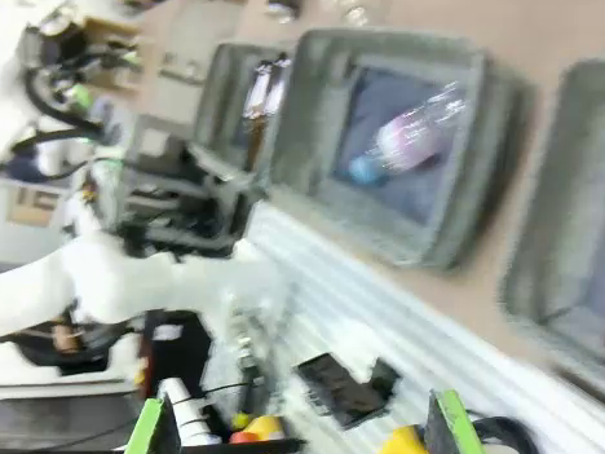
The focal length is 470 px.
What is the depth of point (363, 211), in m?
0.56
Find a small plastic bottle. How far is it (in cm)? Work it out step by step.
Location: (420, 132)
Endpoints: (395, 117), (423, 161)
Apparent span = √((423 - 395)² + (161 - 117)²) = 52 px
Actual span ≈ 5.5 cm
Depth = focal length × actual span / apparent span = 470 × 5.5 / 52 = 49.7 cm
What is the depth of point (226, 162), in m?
0.81
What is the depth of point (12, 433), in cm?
280.0
